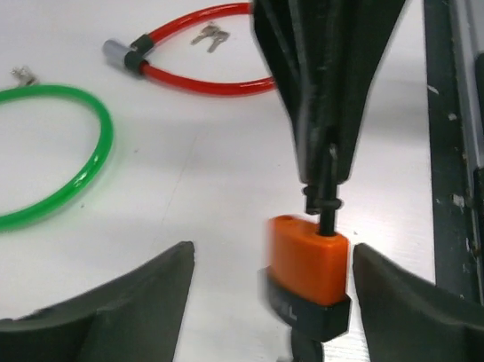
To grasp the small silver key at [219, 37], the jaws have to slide left.
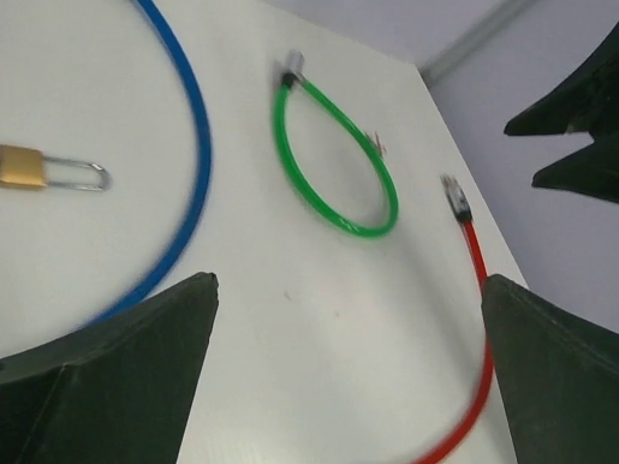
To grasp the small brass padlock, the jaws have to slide left.
